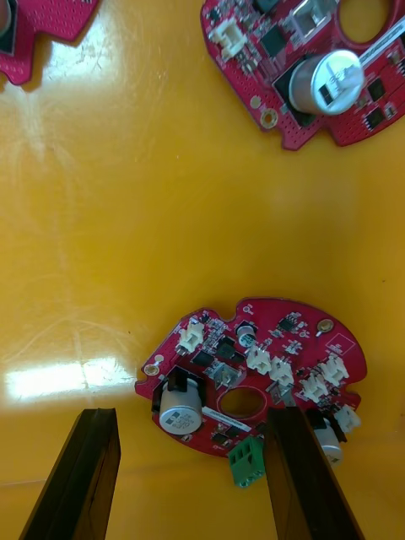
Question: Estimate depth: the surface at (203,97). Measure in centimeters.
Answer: 10.9

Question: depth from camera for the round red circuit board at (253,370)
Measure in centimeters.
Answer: 13.2

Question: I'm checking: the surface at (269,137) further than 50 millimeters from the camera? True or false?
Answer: True.

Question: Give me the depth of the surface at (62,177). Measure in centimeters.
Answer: 11.3

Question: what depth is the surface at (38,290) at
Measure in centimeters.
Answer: 12.4

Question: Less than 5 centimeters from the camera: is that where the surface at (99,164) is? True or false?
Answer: False.

